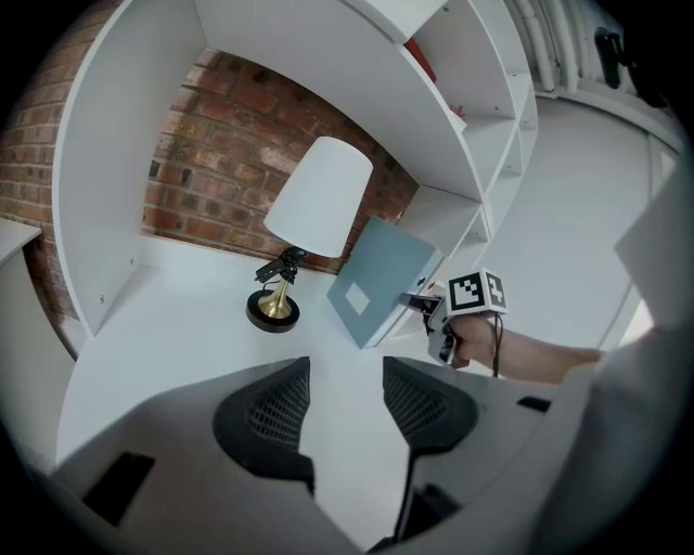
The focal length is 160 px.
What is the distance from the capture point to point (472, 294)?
20.3cm

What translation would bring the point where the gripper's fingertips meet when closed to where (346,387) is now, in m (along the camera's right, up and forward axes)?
(-0.006, -0.183, 0.201)

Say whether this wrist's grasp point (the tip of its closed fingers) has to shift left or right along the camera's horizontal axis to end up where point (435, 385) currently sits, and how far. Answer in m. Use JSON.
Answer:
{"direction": "right", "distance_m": 0.030}

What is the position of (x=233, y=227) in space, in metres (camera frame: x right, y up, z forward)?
(-0.309, 0.137, 0.391)

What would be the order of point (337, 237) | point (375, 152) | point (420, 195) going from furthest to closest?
point (420, 195) → point (375, 152) → point (337, 237)

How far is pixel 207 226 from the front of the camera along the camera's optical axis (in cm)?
35.3

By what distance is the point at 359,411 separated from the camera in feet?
0.896

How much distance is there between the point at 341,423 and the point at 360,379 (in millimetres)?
118

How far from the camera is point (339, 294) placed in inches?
21.05

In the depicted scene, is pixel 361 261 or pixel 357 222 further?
pixel 357 222

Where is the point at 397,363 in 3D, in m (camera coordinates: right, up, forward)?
(0.029, -0.050, 0.085)

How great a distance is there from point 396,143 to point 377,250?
28.7cm

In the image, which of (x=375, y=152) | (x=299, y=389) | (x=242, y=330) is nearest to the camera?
(x=299, y=389)

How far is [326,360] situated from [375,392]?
5.42 inches

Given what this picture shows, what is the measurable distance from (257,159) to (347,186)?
0.941 ft

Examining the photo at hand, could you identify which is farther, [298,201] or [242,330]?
[242,330]

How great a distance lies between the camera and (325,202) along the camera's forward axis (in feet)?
0.751

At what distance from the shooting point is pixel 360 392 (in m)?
0.314

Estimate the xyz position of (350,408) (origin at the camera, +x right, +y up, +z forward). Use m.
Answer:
(0.010, -0.260, 0.273)

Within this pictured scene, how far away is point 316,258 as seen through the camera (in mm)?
579

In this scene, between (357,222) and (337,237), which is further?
(357,222)

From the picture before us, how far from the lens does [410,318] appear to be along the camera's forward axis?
72.5 cm

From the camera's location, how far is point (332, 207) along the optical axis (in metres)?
0.235

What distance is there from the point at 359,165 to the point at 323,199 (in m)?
0.080

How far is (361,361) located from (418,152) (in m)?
0.543

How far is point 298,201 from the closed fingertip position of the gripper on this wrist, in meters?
0.214

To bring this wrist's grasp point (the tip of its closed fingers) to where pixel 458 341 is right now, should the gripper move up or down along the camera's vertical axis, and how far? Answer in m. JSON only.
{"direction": "down", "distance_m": 0.053}
